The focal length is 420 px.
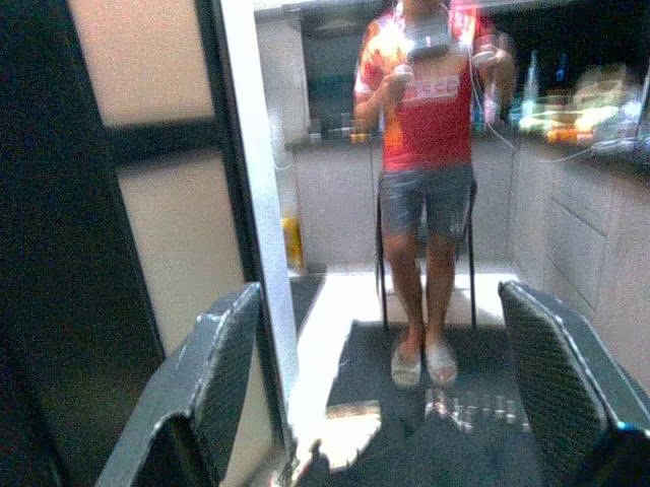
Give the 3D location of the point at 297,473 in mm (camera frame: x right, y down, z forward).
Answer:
(-83, 643, 1129)

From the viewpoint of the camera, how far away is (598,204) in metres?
1.208

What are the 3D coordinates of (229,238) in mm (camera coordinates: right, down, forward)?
(-235, -4, 986)

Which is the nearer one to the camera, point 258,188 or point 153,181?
point 153,181

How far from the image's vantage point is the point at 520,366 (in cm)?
10.3

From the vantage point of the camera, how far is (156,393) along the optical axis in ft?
0.236

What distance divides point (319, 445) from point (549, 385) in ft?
4.267

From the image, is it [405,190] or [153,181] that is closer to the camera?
[153,181]

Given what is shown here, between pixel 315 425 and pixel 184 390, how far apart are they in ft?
4.494

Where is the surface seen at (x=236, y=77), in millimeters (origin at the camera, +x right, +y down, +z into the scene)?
(-212, -380, 958)

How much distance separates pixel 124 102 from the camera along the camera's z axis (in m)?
0.728

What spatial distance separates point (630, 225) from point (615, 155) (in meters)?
0.190

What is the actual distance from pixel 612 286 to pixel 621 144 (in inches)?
15.76

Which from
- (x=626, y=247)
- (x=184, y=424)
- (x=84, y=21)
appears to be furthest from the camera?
(x=626, y=247)

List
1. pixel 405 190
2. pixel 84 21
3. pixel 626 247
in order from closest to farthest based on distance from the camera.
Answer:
pixel 84 21, pixel 626 247, pixel 405 190

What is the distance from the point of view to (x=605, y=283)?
1.156m

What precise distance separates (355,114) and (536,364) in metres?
1.533

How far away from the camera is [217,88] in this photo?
0.914 metres

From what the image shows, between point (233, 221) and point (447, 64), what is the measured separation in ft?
2.976

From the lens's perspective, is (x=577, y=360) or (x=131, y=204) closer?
(x=577, y=360)

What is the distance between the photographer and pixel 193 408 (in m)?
0.069

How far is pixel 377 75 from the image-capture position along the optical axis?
1435mm

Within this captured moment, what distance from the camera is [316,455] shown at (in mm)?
1195
